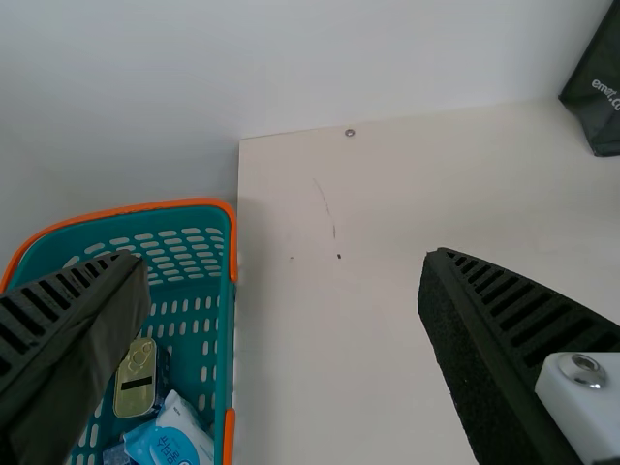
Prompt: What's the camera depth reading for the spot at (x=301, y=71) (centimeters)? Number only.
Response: 49.8

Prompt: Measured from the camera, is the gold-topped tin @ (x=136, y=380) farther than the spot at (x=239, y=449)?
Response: yes

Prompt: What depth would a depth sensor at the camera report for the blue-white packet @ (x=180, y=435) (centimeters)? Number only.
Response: 44.0

